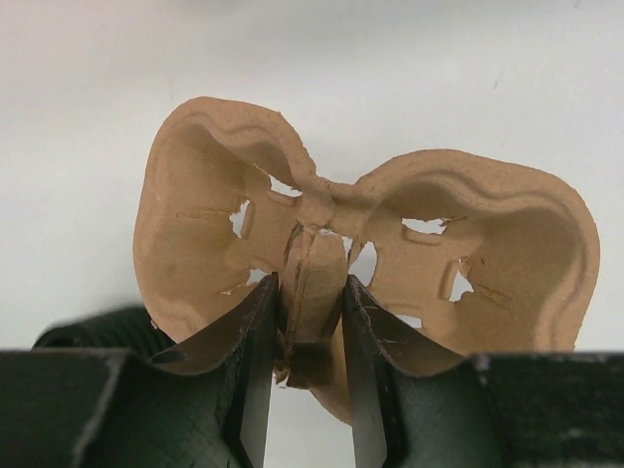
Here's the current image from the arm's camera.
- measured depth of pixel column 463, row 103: 26.9 cm.
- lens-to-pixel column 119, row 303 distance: 37.4 cm.
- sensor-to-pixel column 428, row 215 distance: 18.3 cm.
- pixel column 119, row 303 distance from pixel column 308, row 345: 29.1 cm.
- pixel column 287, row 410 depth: 33.1 cm.
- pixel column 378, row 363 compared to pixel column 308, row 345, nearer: Pixel column 378, row 363.
